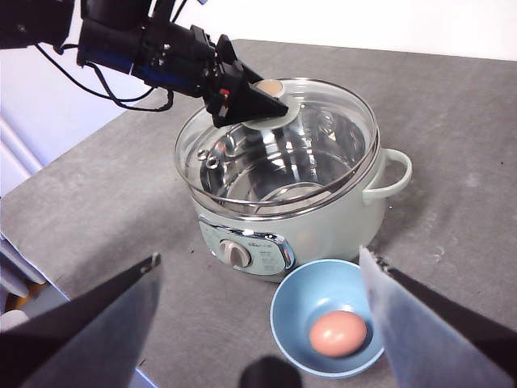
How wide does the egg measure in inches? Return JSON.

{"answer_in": 2.2}

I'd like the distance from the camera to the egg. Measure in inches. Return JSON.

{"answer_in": 14.2}

